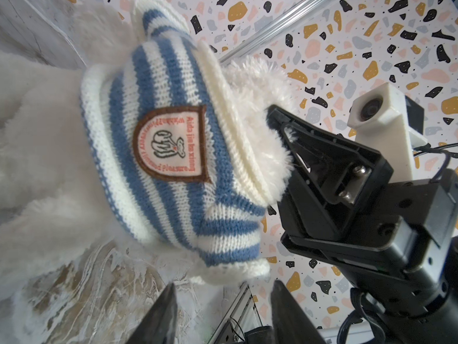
the striped sweater at (158, 132) from gripper fingertips (centimetres) = 8
